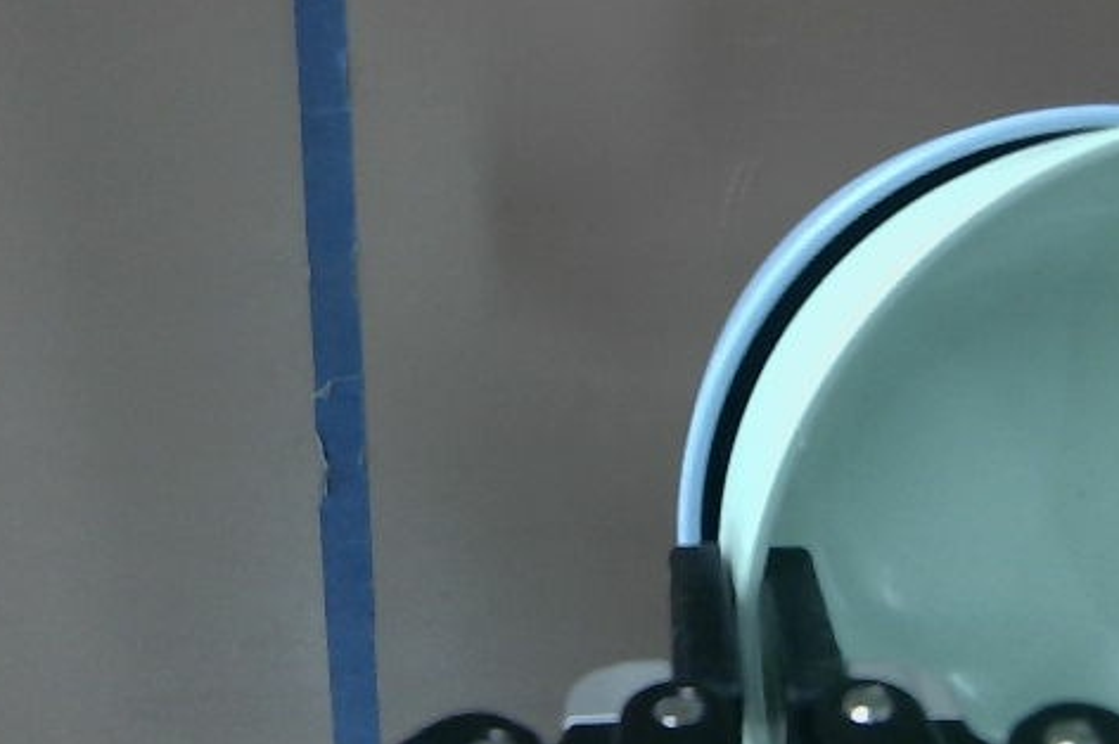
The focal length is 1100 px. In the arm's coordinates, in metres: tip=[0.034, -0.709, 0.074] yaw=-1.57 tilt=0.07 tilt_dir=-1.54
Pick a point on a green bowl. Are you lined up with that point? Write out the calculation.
Green bowl: pixel (1103, 456)
Where the gripper would land: (690, 452)
Error right in the picture ≈ 0.067 m
Error up in the picture ≈ 0.012 m
Picture right, in the arm's axes = (cos(yaw), sin(yaw)) = (cos(-1.57), sin(-1.57)) = (0.001, -1.000)
Picture up, in the arm's axes = (-sin(yaw), cos(yaw)) = (1.000, 0.001)
Move = error right × picture right + error up × picture up = 0.067 × (0.001, -1.000) + 0.012 × (1.000, 0.001) = (0.012, -0.067) m
Goal = tip + move = (0.034, -0.709) + (0.012, -0.067) = (0.046, -0.776) m
Length of the move = √(0.012² + (-0.067)²) = 0.068 m
Lined up (within 0.02 m)? 0.068 ≥ 0.02, so no
